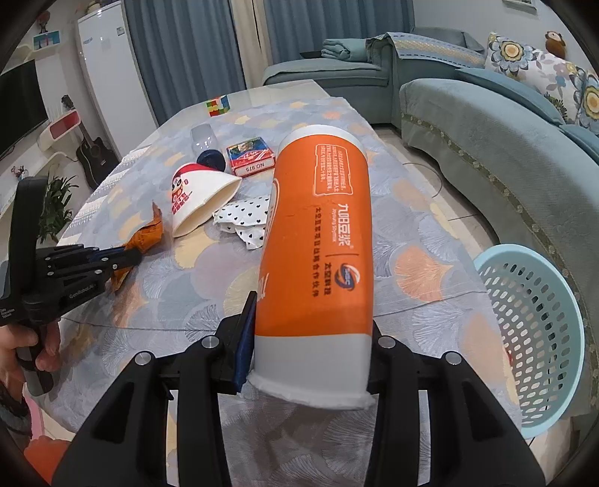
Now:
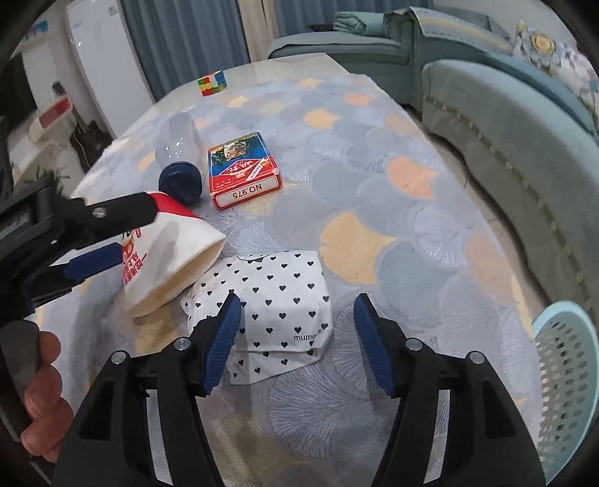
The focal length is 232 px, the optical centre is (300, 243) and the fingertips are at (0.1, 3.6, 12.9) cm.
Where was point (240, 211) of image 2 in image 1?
[250, 179]
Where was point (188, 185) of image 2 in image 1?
[217, 161]
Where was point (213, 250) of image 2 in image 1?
[235, 185]
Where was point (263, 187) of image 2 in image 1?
[265, 165]
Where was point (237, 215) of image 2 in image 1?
[248, 181]
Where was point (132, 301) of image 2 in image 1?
[178, 221]
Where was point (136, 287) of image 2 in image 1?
[183, 210]
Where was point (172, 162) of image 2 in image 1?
[205, 150]
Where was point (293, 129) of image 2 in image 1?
[285, 136]
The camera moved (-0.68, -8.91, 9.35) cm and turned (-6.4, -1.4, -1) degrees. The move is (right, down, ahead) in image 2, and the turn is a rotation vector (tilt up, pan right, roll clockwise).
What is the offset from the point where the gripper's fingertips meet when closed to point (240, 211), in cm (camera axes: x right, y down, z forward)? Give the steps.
Match in image 1: (250, 179)
Lens distortion: too large to triangulate
Depth by eye ≈ 18.1 cm
Right of the camera ≈ -4.8 cm
Down from the camera ≈ -2.6 cm
From the fingertips = (right, down, depth) - fingertips = (-4.8, -2.6, 18.1) - (0.1, 3.6, 12.9) = (-4.9, -6.2, 5.2) cm
Between the fingers? no
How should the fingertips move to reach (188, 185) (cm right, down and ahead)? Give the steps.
Match in image 1: (217, 161)
Lens distortion: too large to triangulate
Depth by eye ≈ 17.1 cm
Right of the camera ≈ -9.2 cm
Down from the camera ≈ -4.8 cm
From the fingertips = (right, down, depth) - fingertips = (-9.2, -4.8, 17.1) - (0.1, 3.6, 12.9) = (-9.3, -8.4, 4.2) cm
Between the fingers? no
